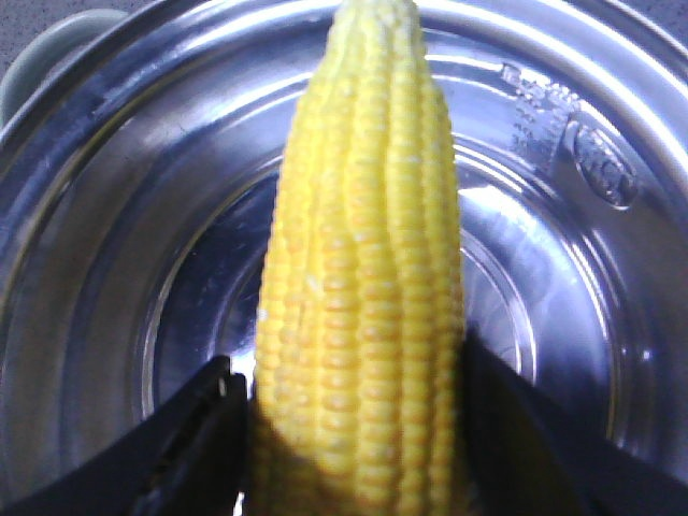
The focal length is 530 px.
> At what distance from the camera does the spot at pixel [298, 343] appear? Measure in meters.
Somewhere near 0.100 m.
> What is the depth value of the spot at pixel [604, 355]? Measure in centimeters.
It's roughly 16.9 cm from the lens.
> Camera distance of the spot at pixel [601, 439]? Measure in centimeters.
Somewhere near 7.8 cm.
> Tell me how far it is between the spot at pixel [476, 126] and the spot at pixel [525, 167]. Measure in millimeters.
22 mm or so.
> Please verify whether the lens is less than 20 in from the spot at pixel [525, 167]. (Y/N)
Y
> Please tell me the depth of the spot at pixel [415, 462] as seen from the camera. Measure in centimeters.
That's 9.3 cm.
